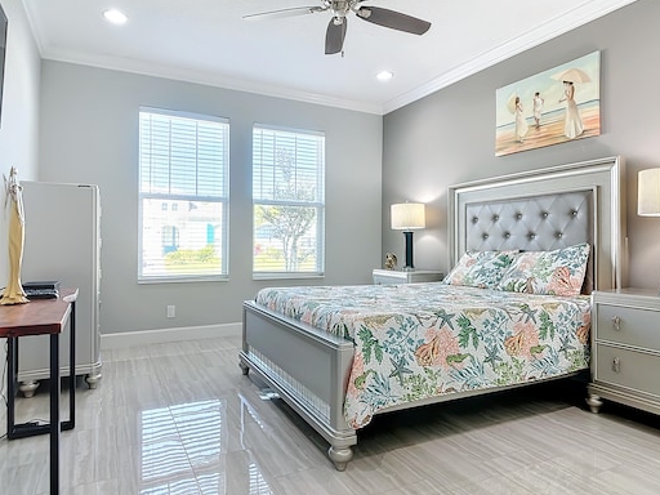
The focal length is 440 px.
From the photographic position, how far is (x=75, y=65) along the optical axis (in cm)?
408

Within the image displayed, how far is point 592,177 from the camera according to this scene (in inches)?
124

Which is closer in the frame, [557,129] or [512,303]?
[512,303]

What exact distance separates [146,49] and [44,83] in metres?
0.98

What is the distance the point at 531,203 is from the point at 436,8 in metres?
1.69

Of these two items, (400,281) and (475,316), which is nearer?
(475,316)

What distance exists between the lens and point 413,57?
13.6 feet

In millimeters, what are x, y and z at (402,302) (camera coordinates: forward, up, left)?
(2693, -334, -445)

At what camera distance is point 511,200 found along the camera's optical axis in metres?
3.79

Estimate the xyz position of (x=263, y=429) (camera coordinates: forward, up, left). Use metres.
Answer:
(2.44, -1.01, 0.37)

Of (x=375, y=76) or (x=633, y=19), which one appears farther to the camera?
(x=375, y=76)

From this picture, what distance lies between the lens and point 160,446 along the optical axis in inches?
87.7

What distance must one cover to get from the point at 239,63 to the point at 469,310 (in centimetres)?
331

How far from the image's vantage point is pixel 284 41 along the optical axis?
380 cm

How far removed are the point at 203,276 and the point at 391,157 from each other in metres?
2.72

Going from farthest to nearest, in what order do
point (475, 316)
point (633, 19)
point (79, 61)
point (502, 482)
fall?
1. point (79, 61)
2. point (633, 19)
3. point (475, 316)
4. point (502, 482)

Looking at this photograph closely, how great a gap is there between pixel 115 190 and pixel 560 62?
4.11 meters

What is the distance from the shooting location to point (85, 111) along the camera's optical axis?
413 centimetres

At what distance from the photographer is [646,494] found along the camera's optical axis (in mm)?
1827

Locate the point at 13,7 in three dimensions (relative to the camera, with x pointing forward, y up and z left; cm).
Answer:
(280, 156, 205)

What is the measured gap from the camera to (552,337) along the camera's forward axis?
2672 millimetres

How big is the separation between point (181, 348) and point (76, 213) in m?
1.74

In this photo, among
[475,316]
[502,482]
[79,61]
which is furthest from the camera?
[79,61]
